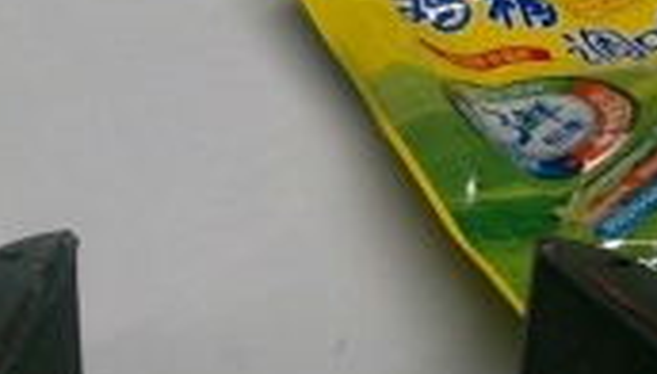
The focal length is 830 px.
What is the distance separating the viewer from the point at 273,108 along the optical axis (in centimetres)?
19.5

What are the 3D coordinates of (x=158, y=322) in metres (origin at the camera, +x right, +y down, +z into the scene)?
(-0.031, 0.024, 0.145)

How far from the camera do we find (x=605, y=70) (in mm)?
200

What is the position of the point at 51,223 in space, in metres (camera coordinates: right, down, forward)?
(-0.055, 0.007, 0.158)

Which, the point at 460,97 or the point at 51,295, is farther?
the point at 460,97

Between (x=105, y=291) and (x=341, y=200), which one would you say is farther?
(x=341, y=200)

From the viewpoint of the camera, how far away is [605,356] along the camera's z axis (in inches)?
3.35

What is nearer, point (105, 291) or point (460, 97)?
point (105, 291)

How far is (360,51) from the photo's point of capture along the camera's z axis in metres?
0.191

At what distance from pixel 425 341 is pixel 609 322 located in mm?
69

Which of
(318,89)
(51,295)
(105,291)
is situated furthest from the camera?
(318,89)

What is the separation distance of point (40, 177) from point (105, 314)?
0.039 m

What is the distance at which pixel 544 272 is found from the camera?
9.7cm

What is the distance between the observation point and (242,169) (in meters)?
0.178

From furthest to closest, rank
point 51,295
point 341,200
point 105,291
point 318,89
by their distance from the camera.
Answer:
point 318,89 → point 341,200 → point 105,291 → point 51,295

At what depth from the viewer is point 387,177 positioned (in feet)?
0.599

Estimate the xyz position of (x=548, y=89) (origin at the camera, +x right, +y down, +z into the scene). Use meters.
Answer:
(0.048, -0.021, 0.195)

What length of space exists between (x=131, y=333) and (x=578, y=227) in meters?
0.081

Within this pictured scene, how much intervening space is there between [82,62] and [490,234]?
0.108 meters

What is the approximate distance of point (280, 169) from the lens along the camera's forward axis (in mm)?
180

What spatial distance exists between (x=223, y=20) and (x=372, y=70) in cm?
5.4

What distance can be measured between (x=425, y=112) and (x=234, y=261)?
49 millimetres

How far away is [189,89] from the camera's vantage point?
0.196 meters
